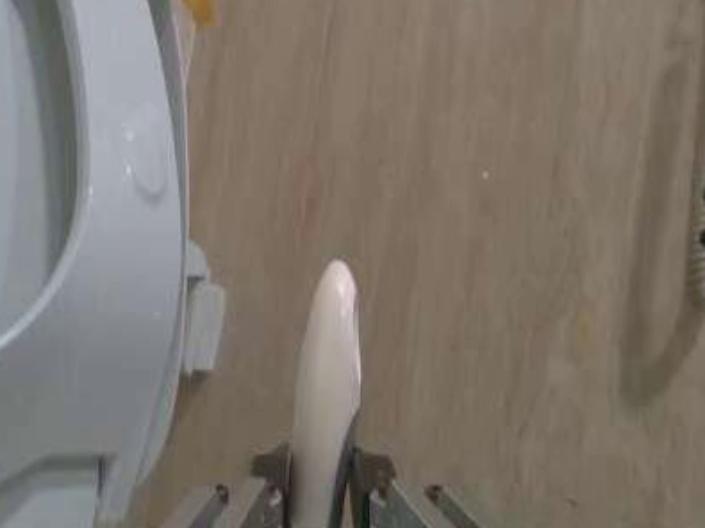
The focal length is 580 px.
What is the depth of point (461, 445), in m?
0.604
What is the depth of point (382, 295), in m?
0.680
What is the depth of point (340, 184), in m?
0.732
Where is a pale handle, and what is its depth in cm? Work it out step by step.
Pixel: (329, 373)
Opposite edges: (296, 397), (359, 403)
Size in the image = sqrt((359 - 296)^2 + (403 - 397)^2) = 63 px
Real size ≈ 2.2 cm
Distance = focal length * real size / size in the image = 580 * 2.2 / 63 = 20.3 cm
